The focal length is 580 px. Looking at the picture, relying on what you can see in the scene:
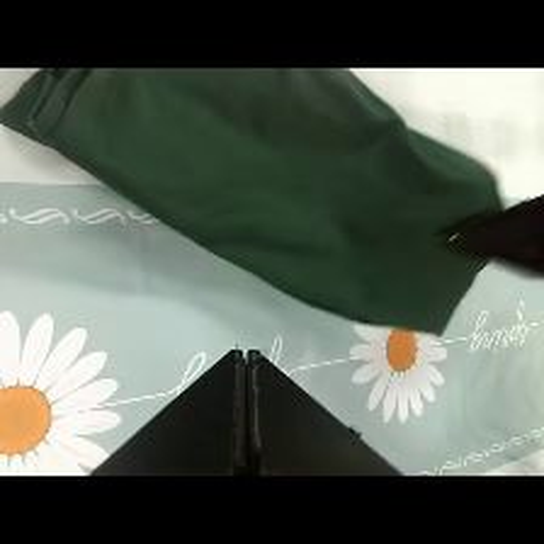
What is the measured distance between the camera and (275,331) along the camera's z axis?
0.424 meters

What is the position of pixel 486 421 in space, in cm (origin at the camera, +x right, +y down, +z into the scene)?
(22.1, 13.3, 55.3)

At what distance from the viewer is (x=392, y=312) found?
0.447m

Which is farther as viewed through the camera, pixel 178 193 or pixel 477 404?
pixel 477 404

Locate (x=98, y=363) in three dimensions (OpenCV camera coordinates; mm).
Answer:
(-93, 49, 351)

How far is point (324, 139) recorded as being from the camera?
0.417 metres

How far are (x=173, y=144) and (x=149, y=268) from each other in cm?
8.0

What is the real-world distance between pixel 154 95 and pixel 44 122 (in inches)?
2.78

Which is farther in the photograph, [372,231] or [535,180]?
[535,180]

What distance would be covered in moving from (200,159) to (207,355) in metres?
0.131

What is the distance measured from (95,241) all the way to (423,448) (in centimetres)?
33.1

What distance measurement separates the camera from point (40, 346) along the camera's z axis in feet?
1.092

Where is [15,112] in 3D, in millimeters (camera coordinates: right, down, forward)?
(-133, -94, 326)

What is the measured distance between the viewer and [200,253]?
1.288ft

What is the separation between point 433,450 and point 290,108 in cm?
31.8

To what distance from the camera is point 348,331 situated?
462 mm

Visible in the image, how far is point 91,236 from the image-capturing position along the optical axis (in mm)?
352

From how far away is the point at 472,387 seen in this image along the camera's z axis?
0.543 metres

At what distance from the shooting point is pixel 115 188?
0.358 metres

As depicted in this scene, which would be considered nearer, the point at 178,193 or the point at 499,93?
the point at 178,193

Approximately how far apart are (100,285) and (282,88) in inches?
7.20
